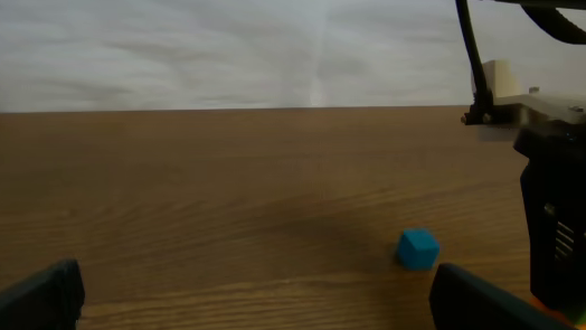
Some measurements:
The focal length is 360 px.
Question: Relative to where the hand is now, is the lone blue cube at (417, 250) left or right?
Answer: right

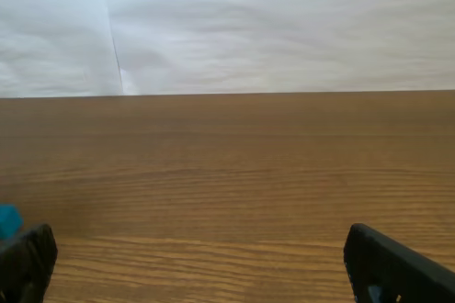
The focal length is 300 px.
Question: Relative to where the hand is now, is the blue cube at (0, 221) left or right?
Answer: left

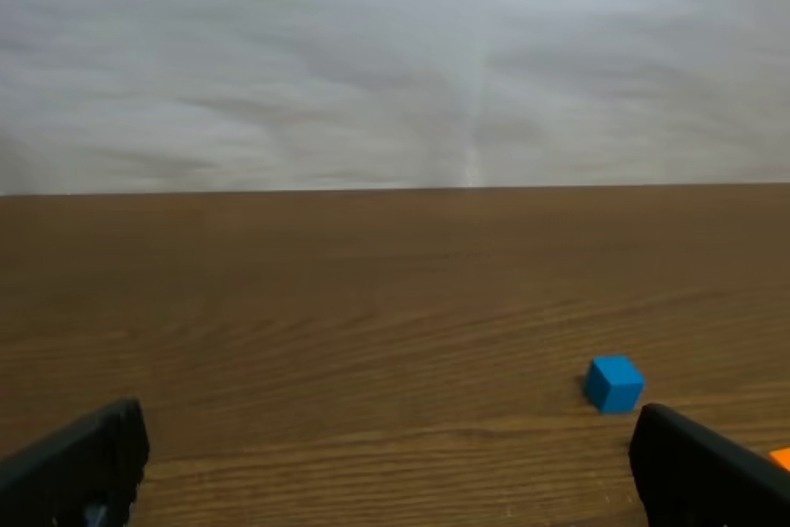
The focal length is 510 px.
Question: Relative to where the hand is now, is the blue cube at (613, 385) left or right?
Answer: right

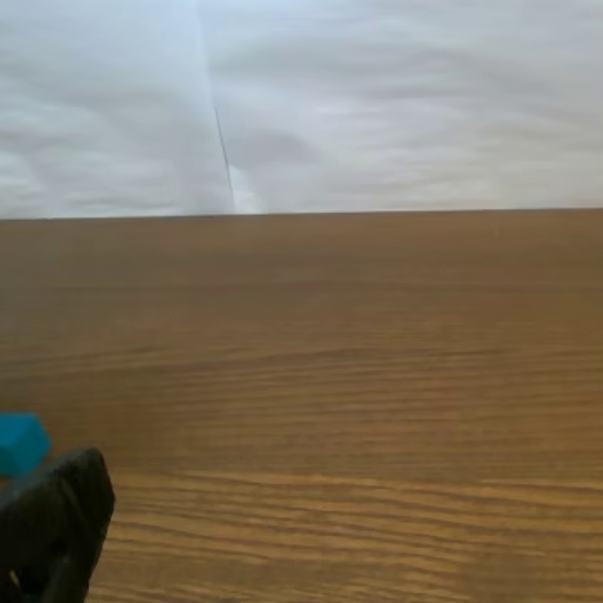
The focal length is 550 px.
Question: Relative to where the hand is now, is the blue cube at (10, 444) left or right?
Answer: left

